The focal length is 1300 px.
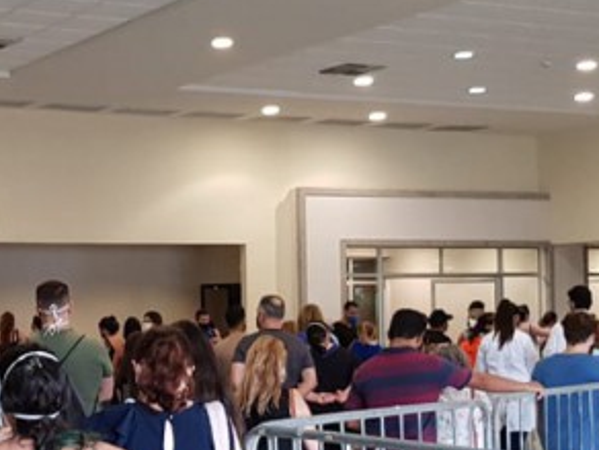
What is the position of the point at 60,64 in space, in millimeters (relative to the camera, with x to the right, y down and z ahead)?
(-2708, -1818, 14748)

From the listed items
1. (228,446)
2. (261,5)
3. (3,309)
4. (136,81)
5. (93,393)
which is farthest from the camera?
(3,309)

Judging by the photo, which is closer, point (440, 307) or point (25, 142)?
point (25, 142)

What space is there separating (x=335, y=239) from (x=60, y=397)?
17.2 metres

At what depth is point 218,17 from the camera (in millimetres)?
12666

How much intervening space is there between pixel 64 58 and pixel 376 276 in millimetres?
8013

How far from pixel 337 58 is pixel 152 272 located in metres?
7.33

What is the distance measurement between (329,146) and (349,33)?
6976mm

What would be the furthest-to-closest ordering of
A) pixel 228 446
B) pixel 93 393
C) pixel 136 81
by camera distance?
pixel 136 81, pixel 93 393, pixel 228 446

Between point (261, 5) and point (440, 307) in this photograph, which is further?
point (440, 307)

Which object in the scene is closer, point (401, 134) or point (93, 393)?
point (93, 393)

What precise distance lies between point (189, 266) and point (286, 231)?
2.41 meters

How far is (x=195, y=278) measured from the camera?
21.8 m

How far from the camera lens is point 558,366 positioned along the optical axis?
778 centimetres

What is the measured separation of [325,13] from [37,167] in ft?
21.8

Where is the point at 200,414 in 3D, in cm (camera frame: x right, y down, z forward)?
(-30, 57, 389)

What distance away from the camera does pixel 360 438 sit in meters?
4.85

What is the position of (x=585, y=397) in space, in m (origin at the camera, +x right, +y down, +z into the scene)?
(1.64, 1.00, 7.72)

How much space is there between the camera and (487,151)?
22295 mm

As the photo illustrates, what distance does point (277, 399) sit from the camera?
638 centimetres

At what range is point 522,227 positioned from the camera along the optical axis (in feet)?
73.5

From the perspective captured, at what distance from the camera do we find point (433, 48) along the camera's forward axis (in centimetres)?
1509

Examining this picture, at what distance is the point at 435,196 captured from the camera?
21.5 meters
